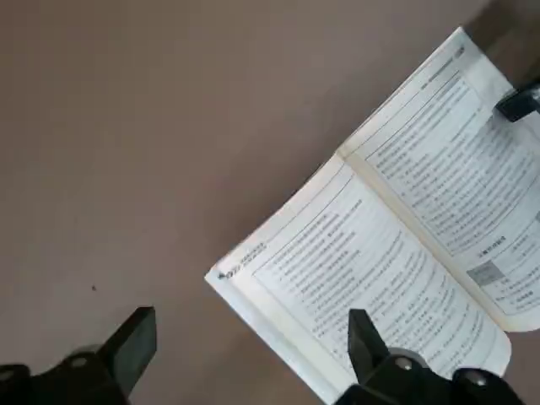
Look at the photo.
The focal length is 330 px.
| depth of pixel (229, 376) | 298 millimetres |
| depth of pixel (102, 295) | 288 millimetres |
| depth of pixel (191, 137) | 290 millimetres |
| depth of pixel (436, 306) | 277 millimetres |
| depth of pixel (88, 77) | 282 millimetres |
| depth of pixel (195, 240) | 293 millimetres |
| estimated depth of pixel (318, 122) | 298 millimetres |
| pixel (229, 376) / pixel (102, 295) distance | 135 millimetres |
